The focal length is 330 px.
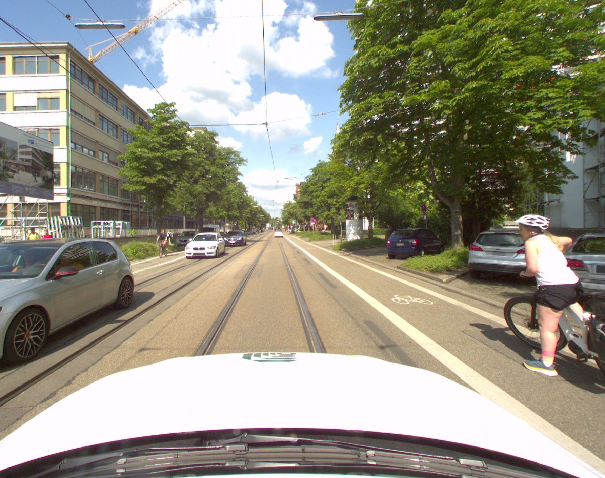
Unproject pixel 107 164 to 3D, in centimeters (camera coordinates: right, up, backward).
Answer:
(-2555, 961, -4002)

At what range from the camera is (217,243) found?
1800cm

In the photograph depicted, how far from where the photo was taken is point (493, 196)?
19.2m

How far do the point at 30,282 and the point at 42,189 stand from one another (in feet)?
59.0

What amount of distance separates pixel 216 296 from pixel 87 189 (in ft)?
142

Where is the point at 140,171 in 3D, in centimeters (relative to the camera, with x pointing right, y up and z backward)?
(-1113, 455, -2134)

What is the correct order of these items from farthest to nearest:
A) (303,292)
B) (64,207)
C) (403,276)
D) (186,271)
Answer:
1. (64,207)
2. (186,271)
3. (403,276)
4. (303,292)

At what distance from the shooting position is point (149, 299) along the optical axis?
276 inches

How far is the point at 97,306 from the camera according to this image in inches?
203

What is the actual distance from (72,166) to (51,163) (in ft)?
59.3

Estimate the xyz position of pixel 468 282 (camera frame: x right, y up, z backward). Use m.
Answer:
(4.56, -1.19, -9.83)

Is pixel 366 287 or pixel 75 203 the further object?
pixel 75 203

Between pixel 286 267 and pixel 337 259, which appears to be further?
pixel 337 259

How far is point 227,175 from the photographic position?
1347 inches

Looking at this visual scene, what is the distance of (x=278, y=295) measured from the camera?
7661 millimetres

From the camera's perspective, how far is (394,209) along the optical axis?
3325 centimetres

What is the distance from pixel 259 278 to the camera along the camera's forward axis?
10.2 m

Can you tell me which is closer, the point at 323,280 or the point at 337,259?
the point at 323,280

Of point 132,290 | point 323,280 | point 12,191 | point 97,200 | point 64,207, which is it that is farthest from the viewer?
point 97,200

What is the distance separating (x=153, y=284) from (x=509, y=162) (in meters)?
17.5

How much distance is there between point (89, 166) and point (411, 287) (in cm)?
4001

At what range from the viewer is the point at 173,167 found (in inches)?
974

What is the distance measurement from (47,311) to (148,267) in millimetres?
10688
